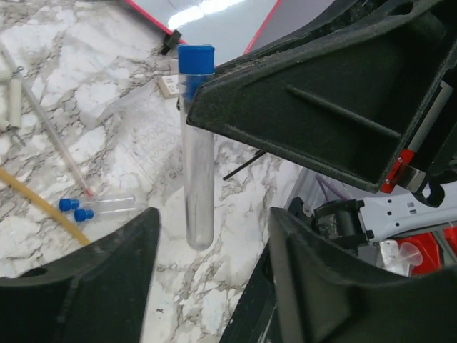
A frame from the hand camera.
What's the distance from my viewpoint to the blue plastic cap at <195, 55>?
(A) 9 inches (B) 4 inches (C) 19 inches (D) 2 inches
(B)
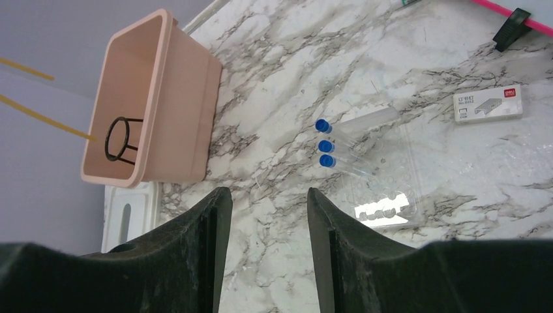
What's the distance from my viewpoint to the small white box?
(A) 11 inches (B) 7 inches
(A)
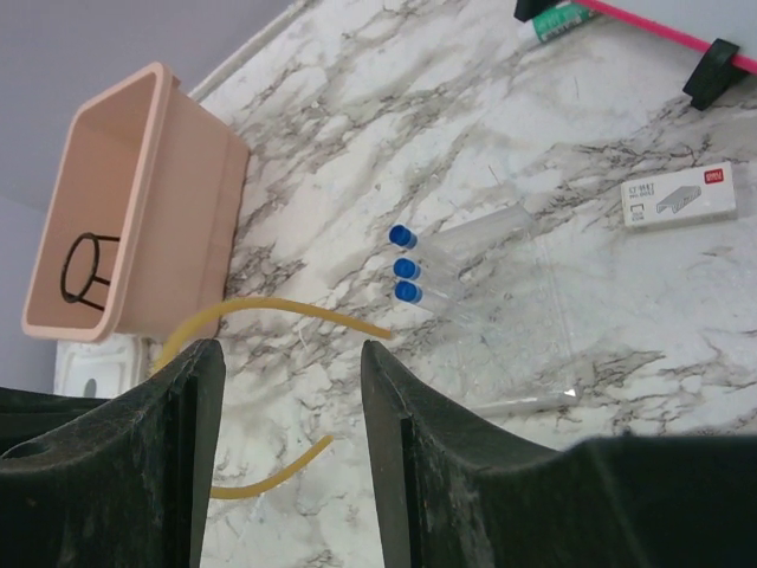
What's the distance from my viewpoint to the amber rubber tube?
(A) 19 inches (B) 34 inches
(A)
